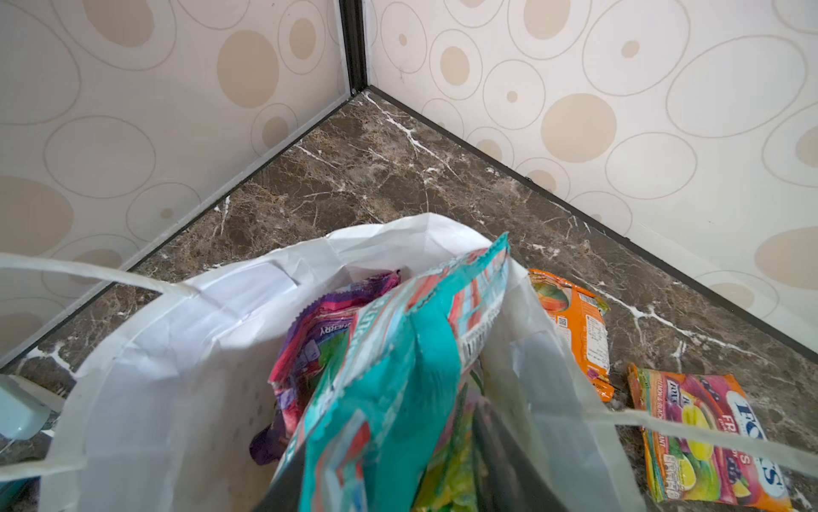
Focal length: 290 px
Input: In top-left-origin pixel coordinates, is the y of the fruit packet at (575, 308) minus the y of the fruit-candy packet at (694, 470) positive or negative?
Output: negative
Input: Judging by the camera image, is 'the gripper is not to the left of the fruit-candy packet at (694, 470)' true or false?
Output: false
